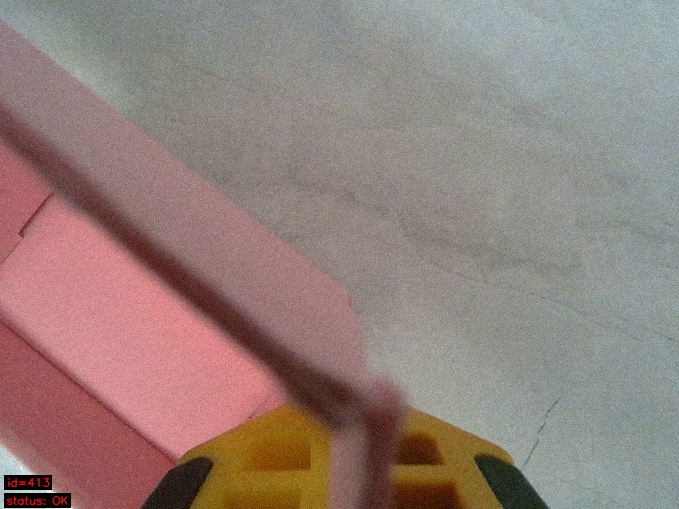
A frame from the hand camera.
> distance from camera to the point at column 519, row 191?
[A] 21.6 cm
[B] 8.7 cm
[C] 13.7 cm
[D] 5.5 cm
A
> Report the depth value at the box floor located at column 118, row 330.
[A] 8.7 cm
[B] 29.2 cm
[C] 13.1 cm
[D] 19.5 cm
D
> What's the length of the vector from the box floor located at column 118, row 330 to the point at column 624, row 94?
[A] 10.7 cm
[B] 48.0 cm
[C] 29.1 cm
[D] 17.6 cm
C
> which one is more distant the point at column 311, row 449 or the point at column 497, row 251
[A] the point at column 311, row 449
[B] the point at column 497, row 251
B
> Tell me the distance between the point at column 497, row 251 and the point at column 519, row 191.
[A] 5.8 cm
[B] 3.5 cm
B
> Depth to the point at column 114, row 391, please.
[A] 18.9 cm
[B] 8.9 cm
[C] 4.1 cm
A
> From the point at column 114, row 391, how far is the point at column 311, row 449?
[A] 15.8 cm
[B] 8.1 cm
A
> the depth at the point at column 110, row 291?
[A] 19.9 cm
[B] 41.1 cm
A
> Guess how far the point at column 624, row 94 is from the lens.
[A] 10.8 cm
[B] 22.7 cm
B
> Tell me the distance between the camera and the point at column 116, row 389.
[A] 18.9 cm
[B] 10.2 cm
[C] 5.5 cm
A
